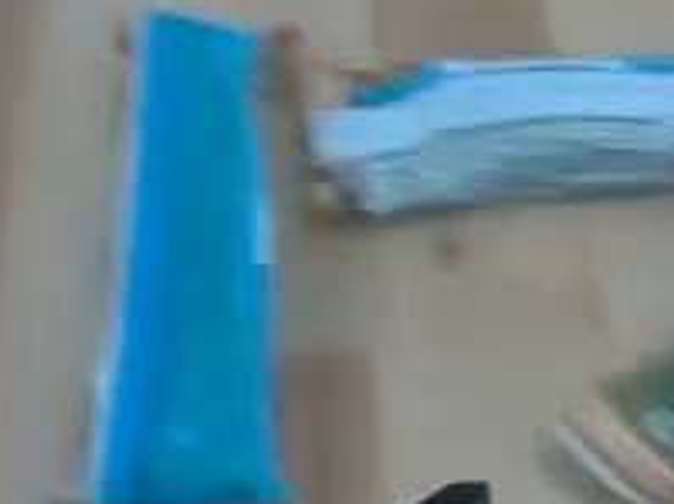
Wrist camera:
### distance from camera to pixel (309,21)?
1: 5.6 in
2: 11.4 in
2

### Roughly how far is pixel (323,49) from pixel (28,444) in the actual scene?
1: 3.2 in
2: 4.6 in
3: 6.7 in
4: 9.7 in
2

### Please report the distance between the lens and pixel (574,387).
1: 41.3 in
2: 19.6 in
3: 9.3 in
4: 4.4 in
3

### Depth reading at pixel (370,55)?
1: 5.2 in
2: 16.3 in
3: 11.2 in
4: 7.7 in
3

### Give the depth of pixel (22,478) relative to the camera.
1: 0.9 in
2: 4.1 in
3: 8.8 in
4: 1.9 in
3

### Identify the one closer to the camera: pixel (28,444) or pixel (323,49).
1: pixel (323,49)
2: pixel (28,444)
2

